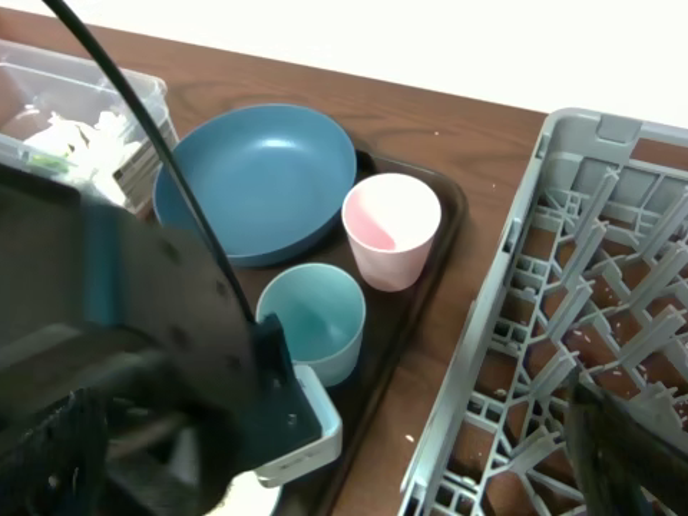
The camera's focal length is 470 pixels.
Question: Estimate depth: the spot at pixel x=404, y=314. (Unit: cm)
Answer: 40 cm

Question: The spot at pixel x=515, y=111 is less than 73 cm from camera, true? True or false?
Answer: true

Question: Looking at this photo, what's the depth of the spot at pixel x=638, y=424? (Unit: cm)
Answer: 8 cm

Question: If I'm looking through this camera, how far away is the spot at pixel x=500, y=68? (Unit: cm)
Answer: 51 cm

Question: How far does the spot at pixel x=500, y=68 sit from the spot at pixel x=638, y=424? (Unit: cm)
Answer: 51 cm

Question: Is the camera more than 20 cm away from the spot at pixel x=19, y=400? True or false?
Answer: false

